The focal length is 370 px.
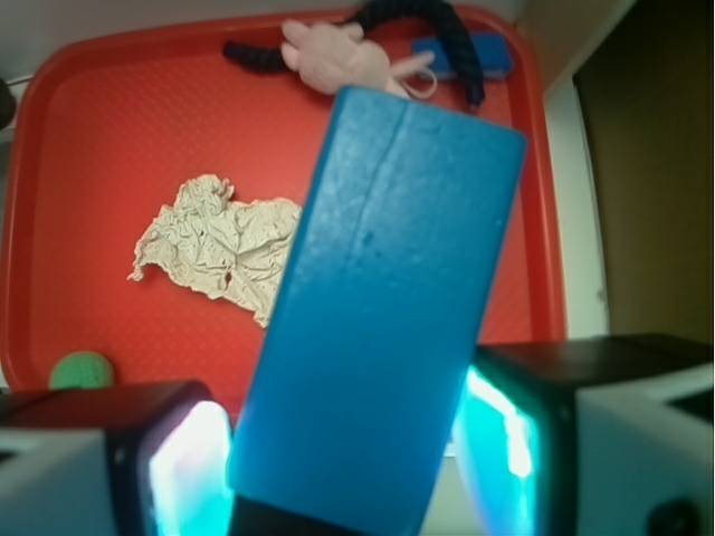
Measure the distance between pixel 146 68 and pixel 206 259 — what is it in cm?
16.6

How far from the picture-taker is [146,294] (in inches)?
10.35

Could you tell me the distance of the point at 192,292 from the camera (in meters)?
0.262

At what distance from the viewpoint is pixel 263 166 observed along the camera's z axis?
263 mm

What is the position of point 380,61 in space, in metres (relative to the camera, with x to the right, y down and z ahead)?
(0.026, -0.133, 0.227)

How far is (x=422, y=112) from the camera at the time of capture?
70 mm

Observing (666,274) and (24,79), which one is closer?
(666,274)

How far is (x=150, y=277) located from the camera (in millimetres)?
263

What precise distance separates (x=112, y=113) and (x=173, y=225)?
11.7 centimetres

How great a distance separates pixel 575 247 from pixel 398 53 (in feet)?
0.621

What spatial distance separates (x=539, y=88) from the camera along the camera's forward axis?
248mm

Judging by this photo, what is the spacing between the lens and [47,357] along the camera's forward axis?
26.5 centimetres

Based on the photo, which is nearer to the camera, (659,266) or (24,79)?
(659,266)

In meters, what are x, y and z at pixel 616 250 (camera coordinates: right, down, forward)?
(0.193, -0.016, 0.246)

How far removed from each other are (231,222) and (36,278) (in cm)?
17.2

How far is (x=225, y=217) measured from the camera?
23.9 centimetres

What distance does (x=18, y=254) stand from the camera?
10.45 inches

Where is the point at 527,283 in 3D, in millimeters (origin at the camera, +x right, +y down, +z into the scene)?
(132, 7, 256)

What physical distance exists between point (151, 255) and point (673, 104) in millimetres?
332

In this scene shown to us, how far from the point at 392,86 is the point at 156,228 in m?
0.184
